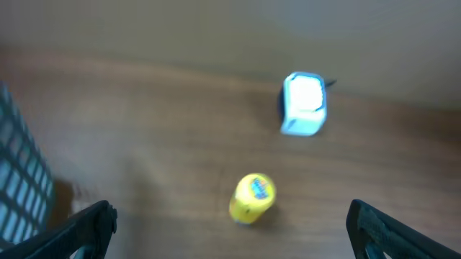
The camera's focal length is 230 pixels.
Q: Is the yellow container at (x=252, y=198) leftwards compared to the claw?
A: No.
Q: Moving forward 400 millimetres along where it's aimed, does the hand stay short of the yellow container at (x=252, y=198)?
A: No.
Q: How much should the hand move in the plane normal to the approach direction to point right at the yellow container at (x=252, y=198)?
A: 32 millimetres right / 164 millimetres down.
